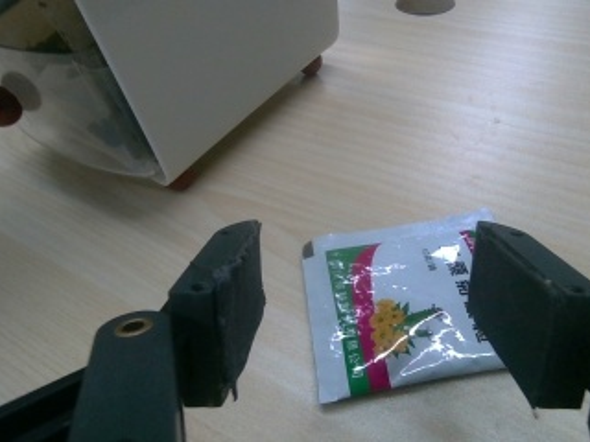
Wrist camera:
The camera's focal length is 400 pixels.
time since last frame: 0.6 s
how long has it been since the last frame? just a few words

0.6 seconds

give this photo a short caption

robot gripper over a sachet on a table

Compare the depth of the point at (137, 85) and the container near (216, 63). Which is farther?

The container near (216, 63).

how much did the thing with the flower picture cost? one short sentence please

i can't tell its price from the photo.

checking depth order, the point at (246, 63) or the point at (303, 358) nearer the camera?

The point at (303, 358).

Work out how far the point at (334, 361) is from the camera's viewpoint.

13.6cm.

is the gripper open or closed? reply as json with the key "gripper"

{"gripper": "open"}

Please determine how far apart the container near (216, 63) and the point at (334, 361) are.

13.7cm.

